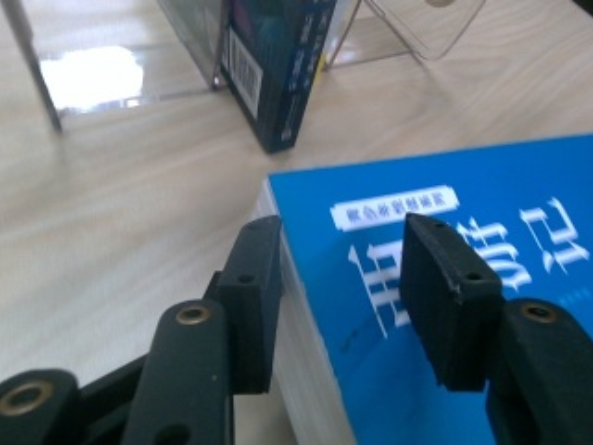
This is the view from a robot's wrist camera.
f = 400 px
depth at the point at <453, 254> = 7.8 cm
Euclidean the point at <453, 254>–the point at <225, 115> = 16.8 cm
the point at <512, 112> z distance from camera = 29.3 cm
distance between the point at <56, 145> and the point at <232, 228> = 8.7 cm
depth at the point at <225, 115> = 21.7 cm
